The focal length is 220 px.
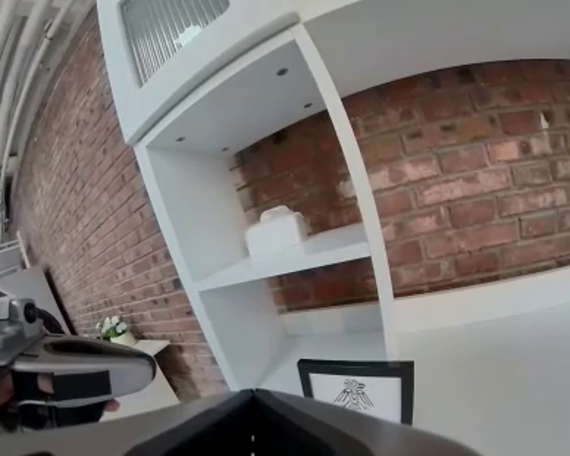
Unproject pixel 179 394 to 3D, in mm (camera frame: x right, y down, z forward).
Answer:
(-571, 901, 904)

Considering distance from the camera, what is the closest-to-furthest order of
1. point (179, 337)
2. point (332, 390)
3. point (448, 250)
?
point (332, 390)
point (448, 250)
point (179, 337)

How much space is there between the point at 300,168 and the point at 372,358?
44.7 cm

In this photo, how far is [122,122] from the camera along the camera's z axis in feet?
0.99

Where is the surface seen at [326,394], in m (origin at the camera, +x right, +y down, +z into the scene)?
(0.065, 0.225, 0.251)

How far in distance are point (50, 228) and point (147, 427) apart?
2.03 metres

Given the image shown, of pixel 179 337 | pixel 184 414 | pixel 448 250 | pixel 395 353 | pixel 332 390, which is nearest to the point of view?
pixel 184 414

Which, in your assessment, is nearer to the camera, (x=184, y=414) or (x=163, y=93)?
(x=184, y=414)

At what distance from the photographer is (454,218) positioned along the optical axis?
0.46m

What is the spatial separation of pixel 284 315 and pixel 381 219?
328mm

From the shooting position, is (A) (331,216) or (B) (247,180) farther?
(B) (247,180)

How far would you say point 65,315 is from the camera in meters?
1.40

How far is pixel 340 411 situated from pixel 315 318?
0.46 m

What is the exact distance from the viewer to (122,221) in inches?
31.99

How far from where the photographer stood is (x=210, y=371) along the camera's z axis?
0.78m

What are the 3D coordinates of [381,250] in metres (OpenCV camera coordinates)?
(0.098, 0.020, 0.220)

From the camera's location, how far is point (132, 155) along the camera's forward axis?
0.73 meters

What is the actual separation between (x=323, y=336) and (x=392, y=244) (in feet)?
0.89

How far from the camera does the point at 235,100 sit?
301 millimetres

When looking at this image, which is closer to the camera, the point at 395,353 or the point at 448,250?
the point at 395,353

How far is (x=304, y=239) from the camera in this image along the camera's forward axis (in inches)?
15.40

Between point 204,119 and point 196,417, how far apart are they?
0.36 meters

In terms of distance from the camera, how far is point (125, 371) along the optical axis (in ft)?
0.36
